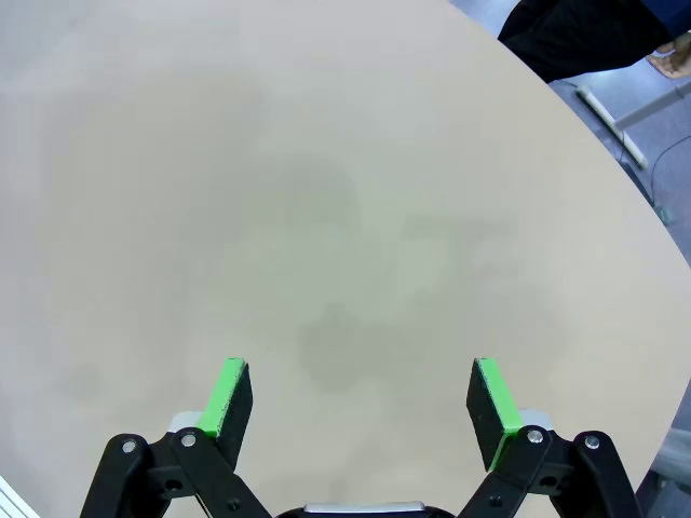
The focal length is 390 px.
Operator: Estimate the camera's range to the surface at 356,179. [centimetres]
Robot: 27.4 cm
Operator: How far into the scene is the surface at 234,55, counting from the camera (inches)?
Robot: 10.6 in
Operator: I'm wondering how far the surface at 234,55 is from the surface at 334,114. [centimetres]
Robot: 9.6 cm
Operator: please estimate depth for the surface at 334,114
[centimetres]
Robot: 27.7 cm
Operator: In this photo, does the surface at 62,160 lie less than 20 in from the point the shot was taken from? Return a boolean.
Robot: true
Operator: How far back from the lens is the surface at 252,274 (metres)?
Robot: 0.254 m
